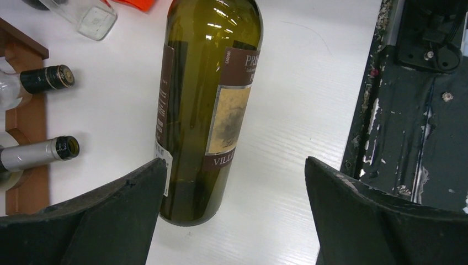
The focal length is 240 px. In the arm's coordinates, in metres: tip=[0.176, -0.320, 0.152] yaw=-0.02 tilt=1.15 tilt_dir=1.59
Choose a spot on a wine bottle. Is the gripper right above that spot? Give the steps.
Wine bottle: at (25, 157)
Where the gripper would land: (247, 180)
Offset right in the image ≈ -0.242 m
Offset up in the image ≈ 0.024 m
Image right, in the arm's axes = (cos(yaw), sin(yaw)) = (cos(-0.02), sin(-0.02)) = (1.000, -0.020)
Image up, in the arm's axes = (-sin(yaw), cos(yaw)) = (0.020, 1.000)
Move = offset right × image right + offset up × image up = -0.242 × (1.000, -0.020) + 0.024 × (0.020, 1.000) = (-0.242, 0.029) m
Goal = tip + move = (0.176, -0.320) + (-0.242, 0.029) = (-0.066, -0.291) m
Length of the move = √((-0.242)² + 0.029²) = 0.244 m
Lined up (within 0.02 m)? 0.244 ≥ 0.02, so no
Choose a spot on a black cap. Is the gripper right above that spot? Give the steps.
Black cap: at (52, 77)
Where the gripper would land: (247, 180)
Offset right in the image ≈ -0.230 m
Offset up in the image ≈ 0.121 m
Image right, in the arm's axes = (cos(yaw), sin(yaw)) = (cos(-0.02), sin(-0.02)) = (1.000, -0.020)
Image up, in the arm's axes = (-sin(yaw), cos(yaw)) = (0.020, 1.000)
Move = offset right × image right + offset up × image up = -0.230 × (1.000, -0.020) + 0.121 × (0.020, 1.000) = (-0.228, 0.126) m
Goal = tip + move = (0.176, -0.320) + (-0.228, 0.126) = (-0.052, -0.194) m
Length of the move = √((-0.228)² + 0.126²) = 0.260 m
Lined up (within 0.02 m)? 0.260 ≥ 0.02, so no
